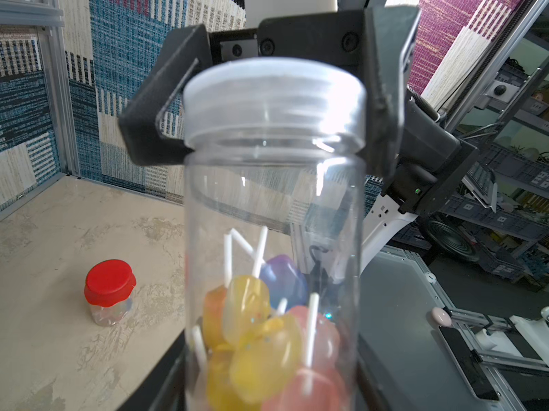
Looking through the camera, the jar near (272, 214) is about 2.3 in away.
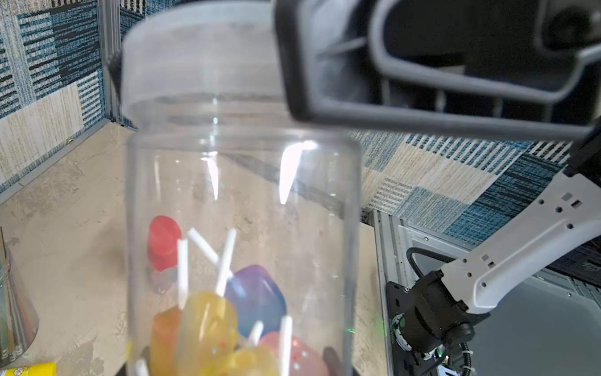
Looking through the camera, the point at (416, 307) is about 19.9 in away.
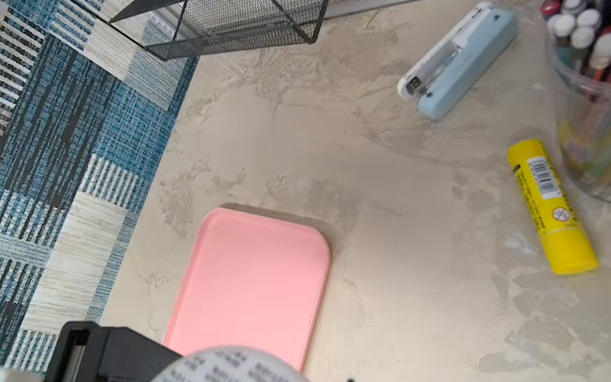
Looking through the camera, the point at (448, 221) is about 14.7 in away.
